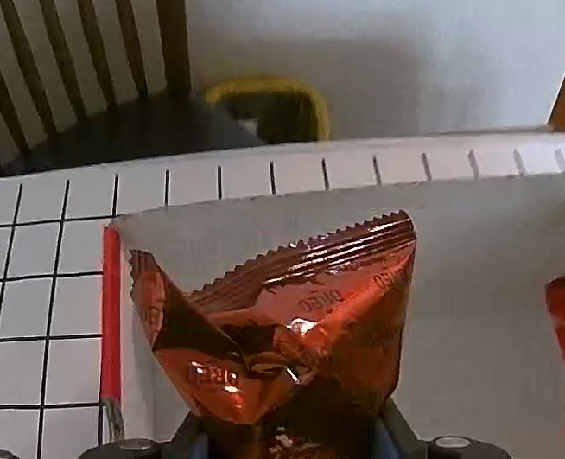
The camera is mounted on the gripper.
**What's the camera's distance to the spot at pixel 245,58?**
1.20 meters.

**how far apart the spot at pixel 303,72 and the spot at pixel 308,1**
0.17 meters.

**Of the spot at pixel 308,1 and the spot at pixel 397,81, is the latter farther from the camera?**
Yep.

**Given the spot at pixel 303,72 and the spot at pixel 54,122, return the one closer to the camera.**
The spot at pixel 54,122.

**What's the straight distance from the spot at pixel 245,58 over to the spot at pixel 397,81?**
0.32 meters.

